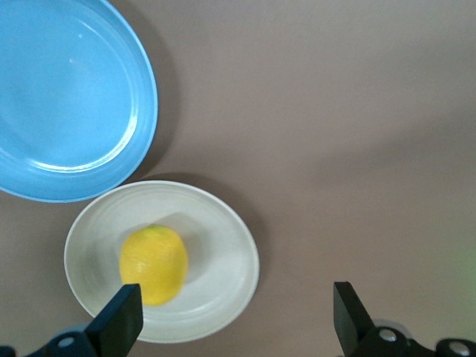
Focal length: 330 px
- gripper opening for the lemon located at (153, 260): 6.2 cm.
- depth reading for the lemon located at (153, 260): 29.7 cm.
